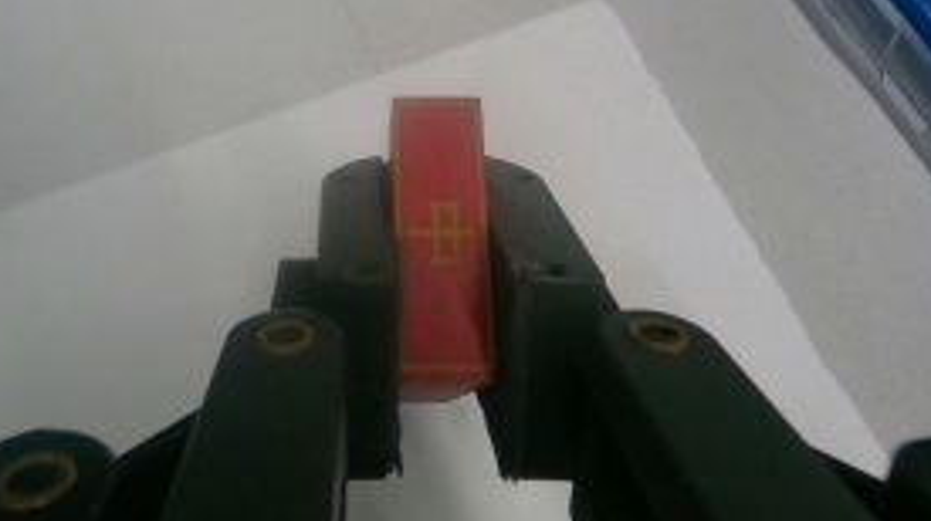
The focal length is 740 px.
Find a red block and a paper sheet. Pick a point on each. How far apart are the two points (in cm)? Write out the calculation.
Red block: pixel (441, 238), depth ~ 8.8 cm
Paper sheet: pixel (154, 265), depth ~ 14.5 cm
Gap in the image plane ~ 5.1 cm
Depth gap = 14.5 - 8.8 = 5.7 cm
Total distance = sqrt(gap in the image plane**2 + depth gap**2) = sqrt(5.1**2 + 5.7**2) = 7.6 cm
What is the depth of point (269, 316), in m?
0.075
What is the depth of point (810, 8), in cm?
15.9
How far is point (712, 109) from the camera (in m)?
0.152
